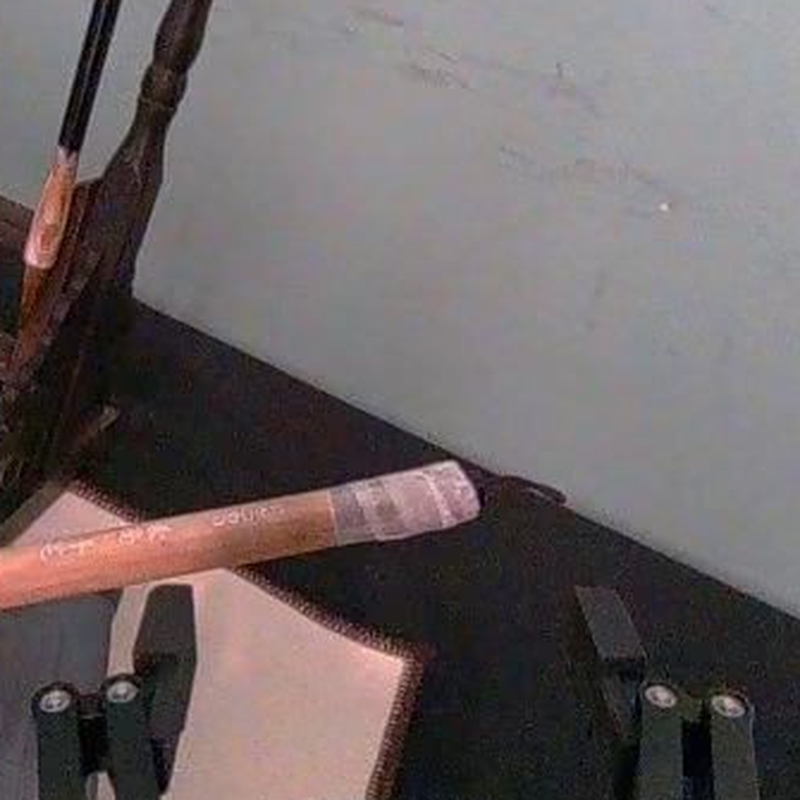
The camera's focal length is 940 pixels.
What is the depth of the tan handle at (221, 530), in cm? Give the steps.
Actual size ~ 1.1 cm
Edge pixels: (217, 509), (228, 566)
Size in the image = sqrt((228 - 217)**2 + (566 - 509)**2) = 58 px
Distance from the camera = focal length * actual size / size in the image = 940 * 1.1 / 58 = 17.8 cm
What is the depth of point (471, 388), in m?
0.47
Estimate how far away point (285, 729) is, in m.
0.29
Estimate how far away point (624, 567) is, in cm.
43.4
